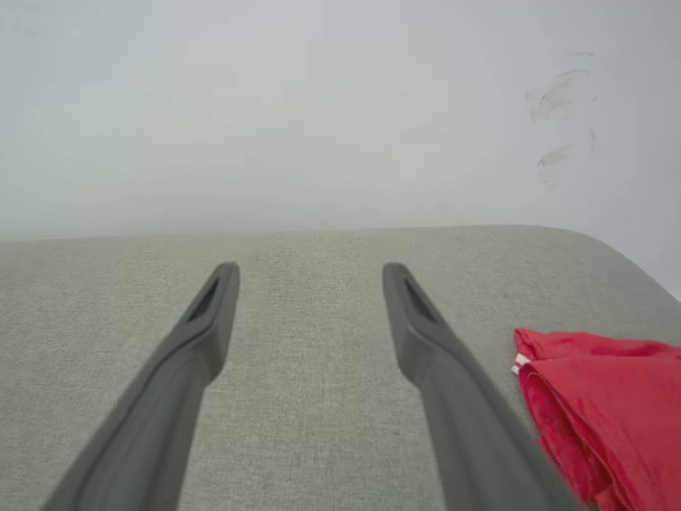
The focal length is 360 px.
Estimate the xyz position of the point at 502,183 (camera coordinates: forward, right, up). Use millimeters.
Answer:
(603, 259, 116)

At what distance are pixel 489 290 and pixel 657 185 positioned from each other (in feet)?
1.598

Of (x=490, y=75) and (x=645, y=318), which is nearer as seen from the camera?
(x=645, y=318)

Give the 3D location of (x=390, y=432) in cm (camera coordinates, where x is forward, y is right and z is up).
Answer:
(22.3, 3.0, -10.8)

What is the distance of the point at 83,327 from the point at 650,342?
0.447 metres

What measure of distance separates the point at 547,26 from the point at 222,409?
592 millimetres

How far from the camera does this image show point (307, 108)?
0.529 metres

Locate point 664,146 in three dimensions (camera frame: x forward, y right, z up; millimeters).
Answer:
(575, 494, 167)

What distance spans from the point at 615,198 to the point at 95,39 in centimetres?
84.0

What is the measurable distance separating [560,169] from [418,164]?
0.735 feet

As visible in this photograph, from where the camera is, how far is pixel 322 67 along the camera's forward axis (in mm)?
501

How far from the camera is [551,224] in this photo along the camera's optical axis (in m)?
0.646

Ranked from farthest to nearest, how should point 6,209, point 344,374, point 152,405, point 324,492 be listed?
point 6,209, point 344,374, point 324,492, point 152,405

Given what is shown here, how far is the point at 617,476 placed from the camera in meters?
0.175

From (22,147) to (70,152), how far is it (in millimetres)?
87

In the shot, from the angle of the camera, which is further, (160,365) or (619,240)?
(619,240)

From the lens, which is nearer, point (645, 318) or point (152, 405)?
point (152, 405)

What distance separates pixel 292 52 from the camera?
488mm

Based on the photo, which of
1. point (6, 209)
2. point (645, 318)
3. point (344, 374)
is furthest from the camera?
point (6, 209)

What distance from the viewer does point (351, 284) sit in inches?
13.37

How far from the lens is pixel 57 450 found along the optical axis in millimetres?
203

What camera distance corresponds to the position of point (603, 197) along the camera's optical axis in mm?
621

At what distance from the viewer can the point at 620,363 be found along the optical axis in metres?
0.230
